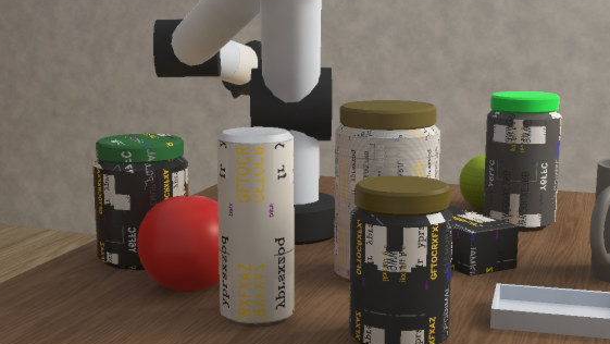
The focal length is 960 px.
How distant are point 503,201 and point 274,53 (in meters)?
0.270

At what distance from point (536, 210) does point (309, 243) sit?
22.2cm

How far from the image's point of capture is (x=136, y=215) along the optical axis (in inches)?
30.97

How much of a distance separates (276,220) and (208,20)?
0.369 m

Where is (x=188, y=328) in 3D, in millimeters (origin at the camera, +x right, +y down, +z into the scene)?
(-81, 109, 662)

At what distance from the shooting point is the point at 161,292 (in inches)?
29.22

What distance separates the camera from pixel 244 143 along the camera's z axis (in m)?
0.639

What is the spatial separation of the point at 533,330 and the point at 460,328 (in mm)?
48

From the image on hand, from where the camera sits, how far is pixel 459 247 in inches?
31.38

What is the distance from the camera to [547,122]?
3.004 feet

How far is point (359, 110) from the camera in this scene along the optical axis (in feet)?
2.413

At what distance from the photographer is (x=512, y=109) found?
91.7cm

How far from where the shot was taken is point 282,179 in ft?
2.133

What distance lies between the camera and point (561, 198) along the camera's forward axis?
1.086 meters

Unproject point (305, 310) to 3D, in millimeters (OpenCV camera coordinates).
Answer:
(0, 101, 701)

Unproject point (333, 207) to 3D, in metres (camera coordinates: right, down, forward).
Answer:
(0.026, 0.033, 0.898)
